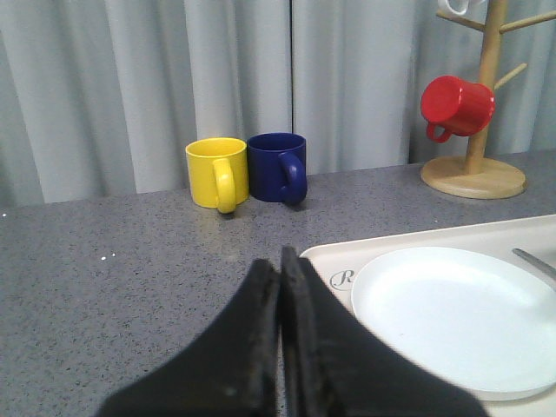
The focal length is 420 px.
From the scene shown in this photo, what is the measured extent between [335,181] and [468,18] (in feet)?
0.997

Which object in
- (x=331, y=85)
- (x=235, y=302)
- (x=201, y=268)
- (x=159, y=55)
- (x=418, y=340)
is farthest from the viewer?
(x=331, y=85)

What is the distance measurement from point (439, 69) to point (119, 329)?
60.5cm

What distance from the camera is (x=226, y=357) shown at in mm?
70

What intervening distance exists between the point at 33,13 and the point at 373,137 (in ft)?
1.723

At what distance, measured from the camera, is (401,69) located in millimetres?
663

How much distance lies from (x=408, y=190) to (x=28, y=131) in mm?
561

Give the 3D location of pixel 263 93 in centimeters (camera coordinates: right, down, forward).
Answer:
(-2.3, -14.6, 65.0)

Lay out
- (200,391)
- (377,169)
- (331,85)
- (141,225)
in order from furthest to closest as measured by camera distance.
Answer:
(377,169), (331,85), (141,225), (200,391)

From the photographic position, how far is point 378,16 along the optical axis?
2.081 ft

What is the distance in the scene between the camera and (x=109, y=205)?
645mm

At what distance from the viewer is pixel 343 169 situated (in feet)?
2.415

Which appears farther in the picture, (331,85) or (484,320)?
(331,85)

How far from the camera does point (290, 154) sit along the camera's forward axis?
590 millimetres

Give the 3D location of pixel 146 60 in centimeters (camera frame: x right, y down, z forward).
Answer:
(-19.0, -18.5, 61.5)

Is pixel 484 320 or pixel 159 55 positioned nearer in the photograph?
pixel 484 320

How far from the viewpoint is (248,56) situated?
2.116ft

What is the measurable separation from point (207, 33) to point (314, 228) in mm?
315

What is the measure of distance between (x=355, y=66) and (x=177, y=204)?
1.135 ft

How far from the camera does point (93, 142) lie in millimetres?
670

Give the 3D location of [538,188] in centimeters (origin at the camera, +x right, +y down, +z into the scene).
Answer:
(38.0, -0.1, 63.0)

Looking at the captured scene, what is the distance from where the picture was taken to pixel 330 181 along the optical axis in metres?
0.693

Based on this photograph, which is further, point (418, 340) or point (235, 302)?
point (418, 340)
